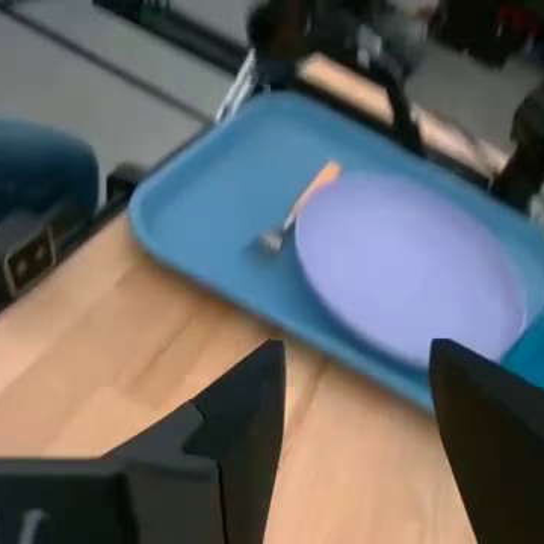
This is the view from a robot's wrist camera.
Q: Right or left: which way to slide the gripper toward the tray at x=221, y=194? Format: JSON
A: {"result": "left"}
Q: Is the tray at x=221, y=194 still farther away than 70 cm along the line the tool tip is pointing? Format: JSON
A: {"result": false}
